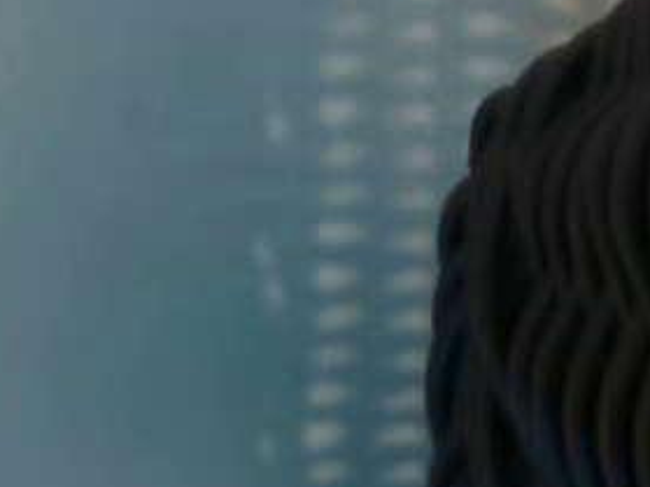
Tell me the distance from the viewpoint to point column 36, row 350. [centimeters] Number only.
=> 14.3
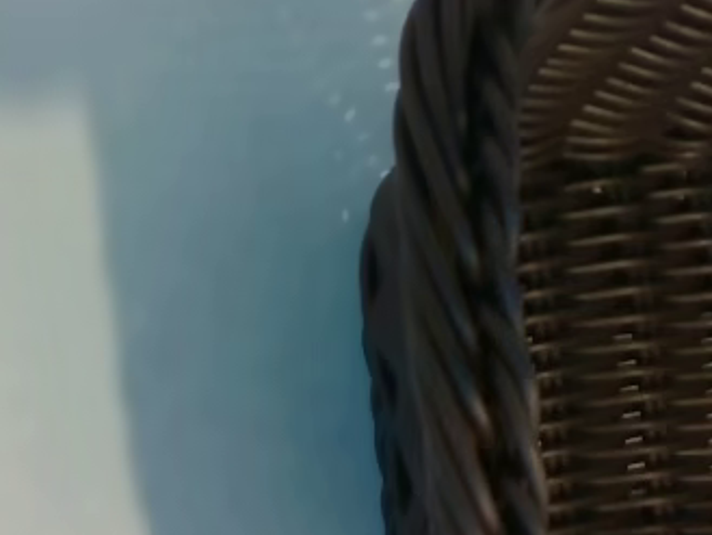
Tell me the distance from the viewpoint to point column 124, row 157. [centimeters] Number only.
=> 21.1
